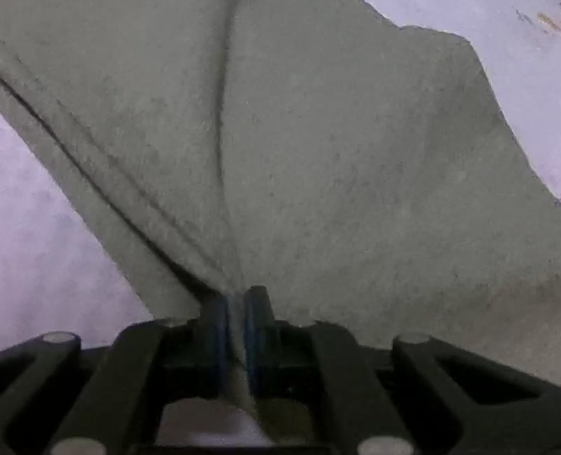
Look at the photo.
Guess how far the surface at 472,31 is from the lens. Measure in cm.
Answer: Roughly 38.7 centimetres from the viewpoint.
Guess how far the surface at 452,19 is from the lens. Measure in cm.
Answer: Roughly 38.6 centimetres from the viewpoint.
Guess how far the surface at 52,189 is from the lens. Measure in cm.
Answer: Roughly 14.4 centimetres from the viewpoint.
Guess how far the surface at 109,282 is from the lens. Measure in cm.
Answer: Roughly 13.6 centimetres from the viewpoint.
